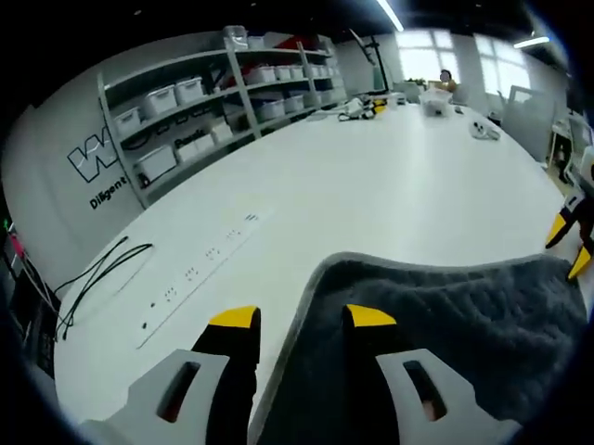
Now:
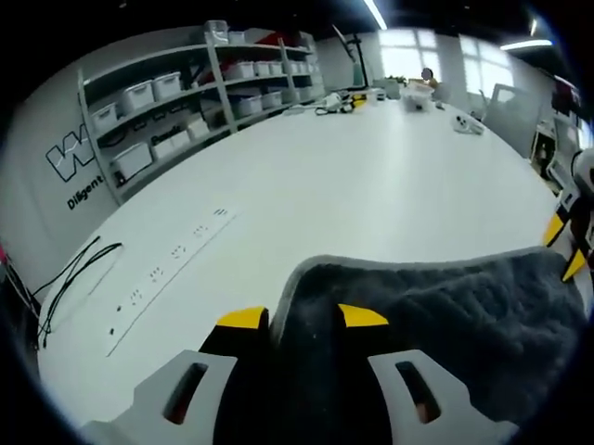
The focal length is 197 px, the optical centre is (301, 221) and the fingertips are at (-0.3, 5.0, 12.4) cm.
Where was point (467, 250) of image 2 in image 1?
[476, 255]
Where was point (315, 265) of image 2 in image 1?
[336, 266]
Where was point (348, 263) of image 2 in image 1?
[367, 260]
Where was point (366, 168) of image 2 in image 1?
[385, 176]
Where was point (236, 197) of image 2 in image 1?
[261, 200]
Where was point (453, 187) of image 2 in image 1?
[467, 195]
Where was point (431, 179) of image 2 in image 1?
[446, 187]
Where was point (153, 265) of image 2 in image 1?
[187, 265]
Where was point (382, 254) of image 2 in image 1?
[399, 256]
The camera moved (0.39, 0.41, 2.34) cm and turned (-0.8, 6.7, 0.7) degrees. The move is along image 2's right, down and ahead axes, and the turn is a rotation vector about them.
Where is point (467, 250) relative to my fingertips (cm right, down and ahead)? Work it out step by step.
Same point in image 1: (476, 255)
Lens distortion: too large to triangulate
Depth by eye ≈ 13.2 cm
Right of the camera ≈ 15.3 cm
Down from the camera ≈ 2.7 cm
From the fingertips = (right, down, depth) − fingertips = (15.3, 2.7, 13.2) − (-0.3, 5.0, 12.4) = (15.6, -2.3, 0.8) cm
Between the fingers? no
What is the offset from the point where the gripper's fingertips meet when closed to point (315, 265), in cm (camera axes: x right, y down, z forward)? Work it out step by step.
Same point in image 1: (336, 266)
Lens distortion: small
Corrected for the turn = (336, 266) rotated by (0.8, -6.7, -0.7) degrees = (313, 262)
Shift in y = 262 − 265 = -3 px, too small to triangulate
Depth by eye ≈ 13.0 cm
Right of the camera = (x − centre x) × depth ÷ focal length = (315 − 301) × 13.0 ÷ 197 = 0.9 cm
Down from the camera = (y − centre y) × depth ÷ focal length = (265 − 221) × 13.0 ÷ 197 = 2.9 cm
From the fingertips = (right, down, depth) − fingertips = (0.9, 2.9, 13.0) − (-0.3, 5.0, 12.4) = (1.2, -2.1, 0.6) cm
Between the fingers? no
